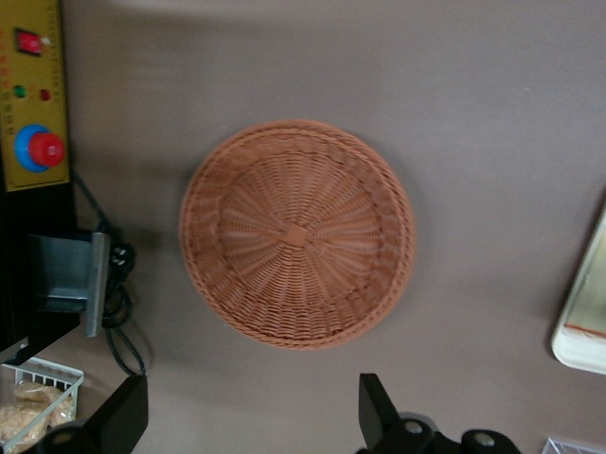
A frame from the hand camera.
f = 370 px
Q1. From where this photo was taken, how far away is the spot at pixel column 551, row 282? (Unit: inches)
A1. 18.7 in.

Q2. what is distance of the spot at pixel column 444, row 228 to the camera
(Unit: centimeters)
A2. The camera is 47.8 cm from the spot at pixel column 444, row 228.

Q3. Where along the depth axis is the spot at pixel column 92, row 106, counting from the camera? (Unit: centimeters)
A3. It's 50.4 cm away.

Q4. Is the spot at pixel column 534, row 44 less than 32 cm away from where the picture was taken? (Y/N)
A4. N.

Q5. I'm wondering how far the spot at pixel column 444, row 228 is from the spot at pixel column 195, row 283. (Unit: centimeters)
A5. 33.8 cm

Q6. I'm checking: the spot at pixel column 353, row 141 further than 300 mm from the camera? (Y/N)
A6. Y.

